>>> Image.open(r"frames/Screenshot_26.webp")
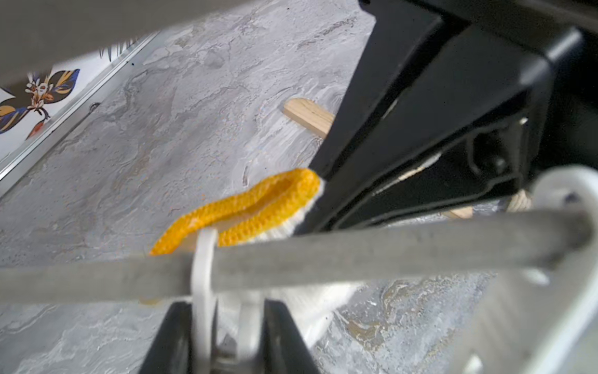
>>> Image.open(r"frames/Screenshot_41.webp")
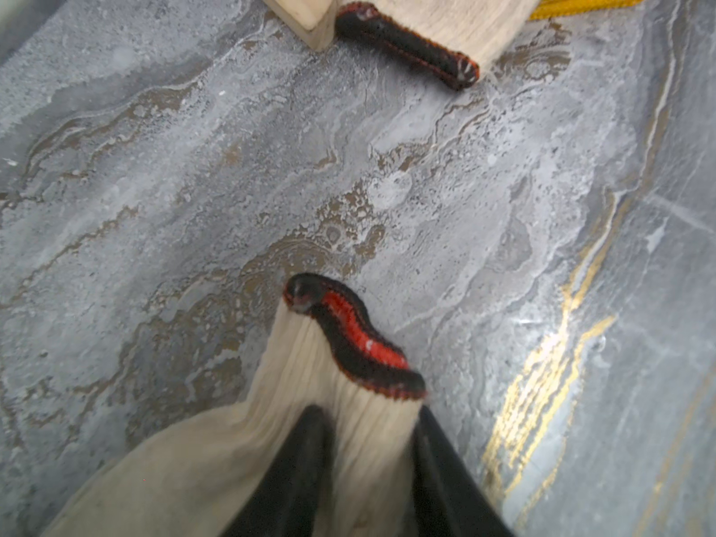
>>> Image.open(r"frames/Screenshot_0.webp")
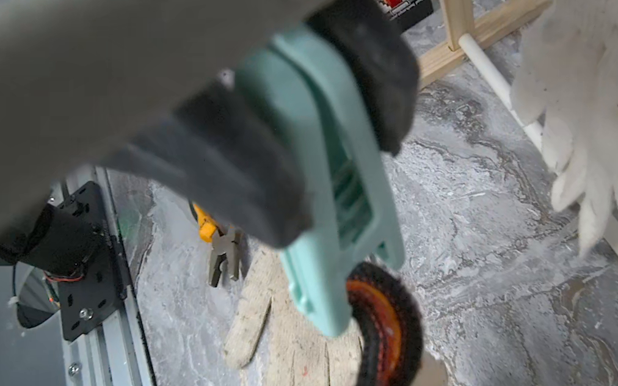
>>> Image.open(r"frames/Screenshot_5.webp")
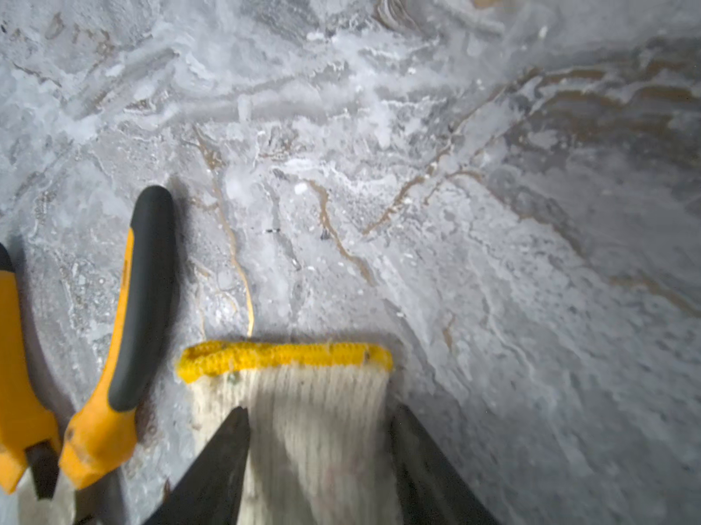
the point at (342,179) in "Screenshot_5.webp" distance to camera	11 centimetres
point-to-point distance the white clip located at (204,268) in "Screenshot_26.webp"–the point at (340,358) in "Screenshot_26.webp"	28 centimetres
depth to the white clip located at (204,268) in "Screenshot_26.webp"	8 centimetres
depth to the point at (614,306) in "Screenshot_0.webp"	25 centimetres
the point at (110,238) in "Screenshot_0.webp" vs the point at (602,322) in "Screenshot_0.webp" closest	The point at (602,322) in "Screenshot_0.webp"
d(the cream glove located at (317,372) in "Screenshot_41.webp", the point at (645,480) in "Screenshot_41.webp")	10 centimetres
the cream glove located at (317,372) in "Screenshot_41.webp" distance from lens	9 centimetres
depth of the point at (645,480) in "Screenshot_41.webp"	9 centimetres
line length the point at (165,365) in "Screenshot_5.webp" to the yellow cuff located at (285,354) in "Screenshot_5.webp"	6 centimetres
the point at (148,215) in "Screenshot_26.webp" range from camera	35 centimetres
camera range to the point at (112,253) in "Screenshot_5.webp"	13 centimetres
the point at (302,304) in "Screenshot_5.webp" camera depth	11 centimetres
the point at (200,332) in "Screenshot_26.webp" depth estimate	8 centimetres
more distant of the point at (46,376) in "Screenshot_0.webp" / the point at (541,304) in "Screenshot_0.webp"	The point at (46,376) in "Screenshot_0.webp"
